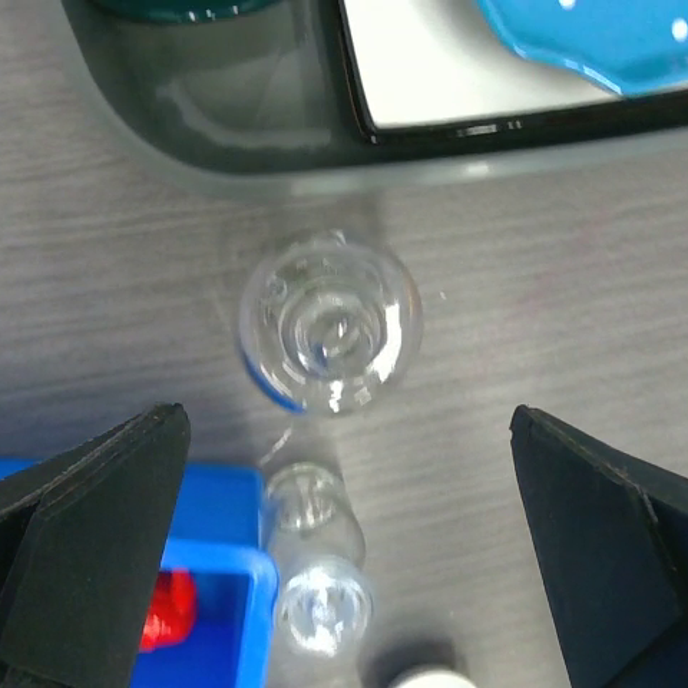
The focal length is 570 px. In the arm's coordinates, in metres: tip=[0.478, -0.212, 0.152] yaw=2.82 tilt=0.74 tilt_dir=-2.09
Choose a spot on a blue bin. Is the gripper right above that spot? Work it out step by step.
Blue bin: at (214, 543)
Spot straight below the gripper: (317, 364)
Error right in the picture ≈ -0.040 m
Error up in the picture ≈ -0.061 m
Picture right, in the arm's axes = (cos(yaw), sin(yaw)) = (cos(2.82), sin(2.82)) = (-0.949, 0.316)
Picture up, in the arm's axes = (-sin(yaw), cos(yaw)) = (-0.316, -0.949)
Move = error right × picture right + error up × picture up = -0.040 × (-0.949, 0.316) + (-0.061) × (-0.316, -0.949) = (0.057, 0.045) m
Goal = tip + move = (0.478, -0.212) + (0.057, 0.045) = (0.535, -0.167) m
Length of the move = √(0.057² + 0.045²) = 0.073 m
Lined up (within 0.02 m)? 0.073 ≥ 0.02, so no
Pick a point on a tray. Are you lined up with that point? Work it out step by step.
Tray: at (234, 108)
Spot straight below the gripper: (317, 364)
Error right in the picture ≈ -0.030 m
Error up in the picture ≈ 0.107 m
Picture right, in the arm's axes = (cos(yaw), sin(yaw)) = (cos(2.82), sin(2.82)) = (-0.949, 0.316)
Picture up, in the arm's axes = (-sin(yaw), cos(yaw)) = (-0.316, -0.949)
Move = error right × picture right + error up × picture up = -0.030 × (-0.949, 0.316) + 0.107 × (-0.316, -0.949) = (-0.005, -0.111) m
Goal = tip + move = (0.478, -0.212) + (-0.005, -0.111) = (0.473, -0.323) m
Length of the move = √((-0.005)² + (-0.111)²) = 0.111 m
Lined up (within 0.02 m)? 0.111 ≥ 0.02, so no
